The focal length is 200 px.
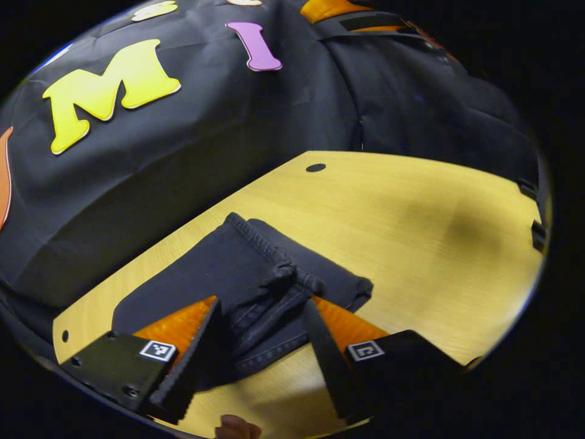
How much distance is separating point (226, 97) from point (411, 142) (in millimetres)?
599

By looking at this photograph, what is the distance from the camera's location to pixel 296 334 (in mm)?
131

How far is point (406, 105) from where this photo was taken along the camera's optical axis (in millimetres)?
457

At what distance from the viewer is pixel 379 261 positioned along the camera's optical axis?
0.18 metres

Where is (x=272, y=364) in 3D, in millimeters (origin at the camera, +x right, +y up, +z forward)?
(-11, -132, 115)

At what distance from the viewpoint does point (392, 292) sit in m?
0.15

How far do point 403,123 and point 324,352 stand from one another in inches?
27.36

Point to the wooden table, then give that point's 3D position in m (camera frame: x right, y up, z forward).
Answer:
(414, 219), at (0.158, 0.000, 0.217)

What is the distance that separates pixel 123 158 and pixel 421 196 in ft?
1.72

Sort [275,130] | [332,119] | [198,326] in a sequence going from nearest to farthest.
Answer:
1. [198,326]
2. [275,130]
3. [332,119]

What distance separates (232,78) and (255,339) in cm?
52.2

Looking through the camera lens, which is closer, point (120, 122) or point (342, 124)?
point (120, 122)

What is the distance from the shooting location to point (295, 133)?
47.7cm

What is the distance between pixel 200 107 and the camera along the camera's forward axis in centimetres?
31.3

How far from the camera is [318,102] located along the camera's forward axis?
1.571 ft

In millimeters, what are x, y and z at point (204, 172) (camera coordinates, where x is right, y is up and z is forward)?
(-188, 117, 381)

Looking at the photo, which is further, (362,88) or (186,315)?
(362,88)

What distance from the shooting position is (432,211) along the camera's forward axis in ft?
0.71

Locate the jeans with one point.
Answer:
(255, 280)
